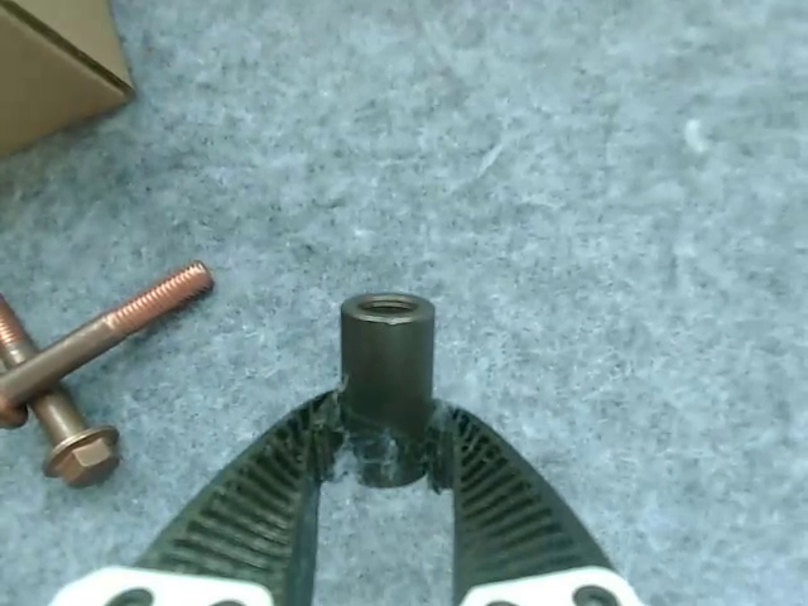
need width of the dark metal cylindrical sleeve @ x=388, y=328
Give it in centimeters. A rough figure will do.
2
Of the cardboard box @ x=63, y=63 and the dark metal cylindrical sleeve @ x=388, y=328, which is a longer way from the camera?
cardboard box
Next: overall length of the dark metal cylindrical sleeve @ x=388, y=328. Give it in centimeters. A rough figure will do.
4
